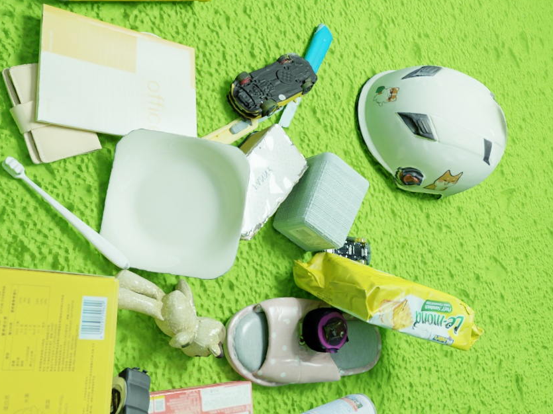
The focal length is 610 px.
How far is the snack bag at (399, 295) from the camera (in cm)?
83.7
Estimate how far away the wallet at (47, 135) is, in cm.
69.1
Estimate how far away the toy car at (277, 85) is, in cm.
88.4
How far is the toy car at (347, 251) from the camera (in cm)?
90.5
